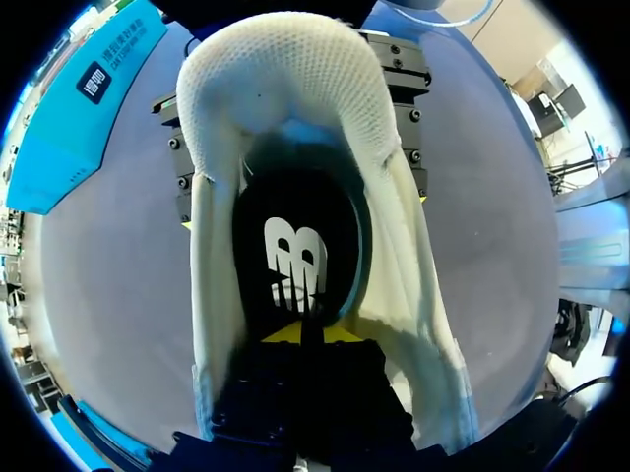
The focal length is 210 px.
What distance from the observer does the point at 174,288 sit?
0.134 m

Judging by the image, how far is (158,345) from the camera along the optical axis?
12.9 centimetres

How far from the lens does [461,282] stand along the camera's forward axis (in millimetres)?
139

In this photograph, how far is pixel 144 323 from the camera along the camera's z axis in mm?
130

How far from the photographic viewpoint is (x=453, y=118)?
0.151 m

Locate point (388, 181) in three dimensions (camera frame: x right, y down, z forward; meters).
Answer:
(0.021, -0.017, 0.054)

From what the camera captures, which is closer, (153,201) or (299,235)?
(299,235)

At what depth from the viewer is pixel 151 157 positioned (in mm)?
142

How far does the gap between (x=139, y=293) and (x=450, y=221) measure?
273mm

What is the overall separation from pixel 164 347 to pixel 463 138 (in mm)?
342

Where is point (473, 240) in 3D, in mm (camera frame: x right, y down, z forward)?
(140, 0, 142)

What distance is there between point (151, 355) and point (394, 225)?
22.0cm

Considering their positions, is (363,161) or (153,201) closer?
(363,161)

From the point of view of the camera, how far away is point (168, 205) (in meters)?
0.139

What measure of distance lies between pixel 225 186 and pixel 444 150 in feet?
0.592

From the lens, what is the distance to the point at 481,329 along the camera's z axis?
0.445ft

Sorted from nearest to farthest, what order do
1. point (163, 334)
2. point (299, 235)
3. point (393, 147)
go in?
point (393, 147), point (299, 235), point (163, 334)

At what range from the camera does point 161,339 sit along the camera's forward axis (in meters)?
0.130

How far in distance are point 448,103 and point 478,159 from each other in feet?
0.231

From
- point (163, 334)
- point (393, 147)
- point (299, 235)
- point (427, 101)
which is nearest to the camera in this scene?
point (393, 147)

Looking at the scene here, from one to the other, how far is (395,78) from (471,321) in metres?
0.191

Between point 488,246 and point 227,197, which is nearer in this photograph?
point 227,197

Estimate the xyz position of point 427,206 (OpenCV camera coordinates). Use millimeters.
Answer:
(89, -27, 143)
